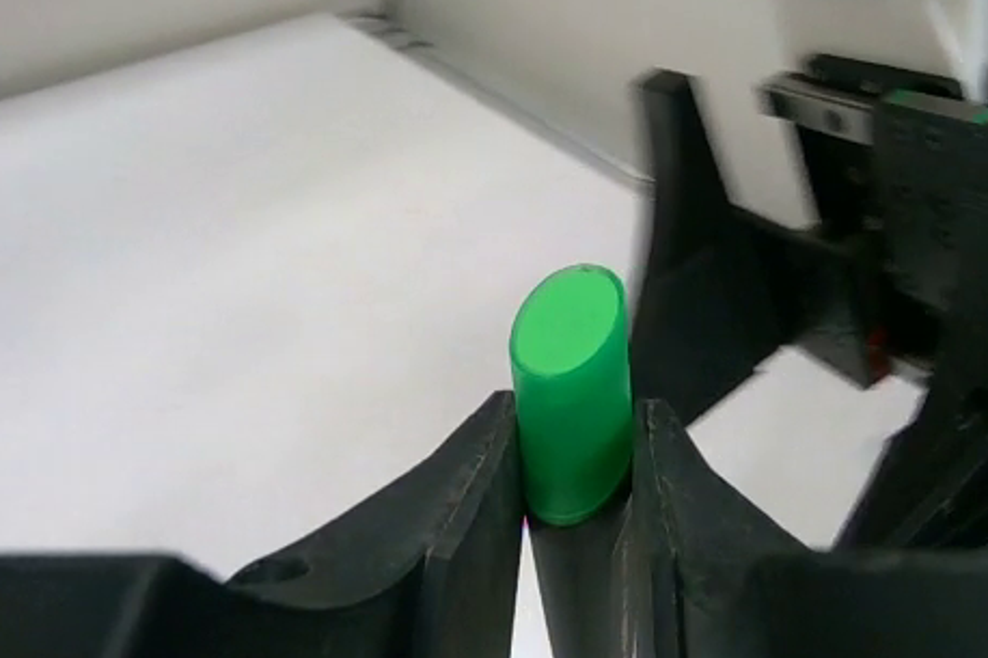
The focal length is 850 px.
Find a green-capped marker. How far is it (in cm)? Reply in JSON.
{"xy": [568, 337], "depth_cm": 12.8}
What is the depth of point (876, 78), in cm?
18.5
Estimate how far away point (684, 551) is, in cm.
8.0
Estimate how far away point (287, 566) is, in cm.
7.5
